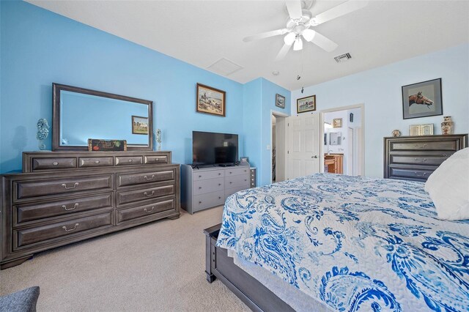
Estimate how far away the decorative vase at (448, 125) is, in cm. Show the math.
Opposite edges: (447, 115), (447, 134)
Physical span ≈ 31.6 cm
Apparent span = 134 − 115 = 19 px
Focal length ≈ 170 px
Depth = focal length × physical span ÷ apparent span = 170 × 31.6 ÷ 19 = 282.7 cm
